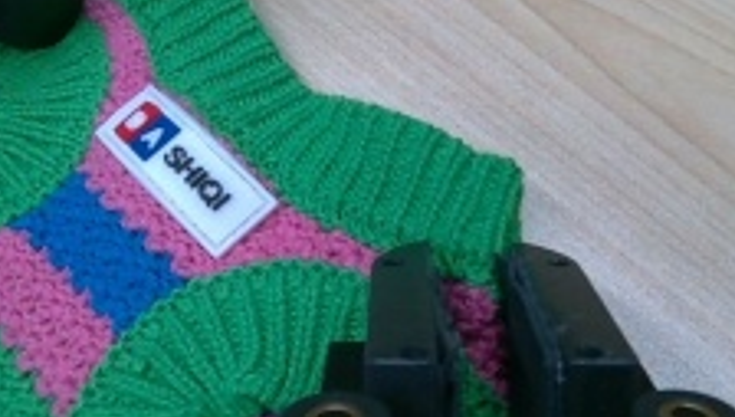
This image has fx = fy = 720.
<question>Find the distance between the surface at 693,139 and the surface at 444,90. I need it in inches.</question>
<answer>1.9</answer>
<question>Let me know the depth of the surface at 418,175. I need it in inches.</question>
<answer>4.1</answer>
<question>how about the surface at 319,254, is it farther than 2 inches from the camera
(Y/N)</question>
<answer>Y</answer>
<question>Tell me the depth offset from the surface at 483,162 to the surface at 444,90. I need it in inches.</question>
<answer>1.4</answer>
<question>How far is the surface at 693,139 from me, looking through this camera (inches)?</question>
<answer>5.0</answer>
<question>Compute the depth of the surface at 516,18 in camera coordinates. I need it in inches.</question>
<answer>5.8</answer>
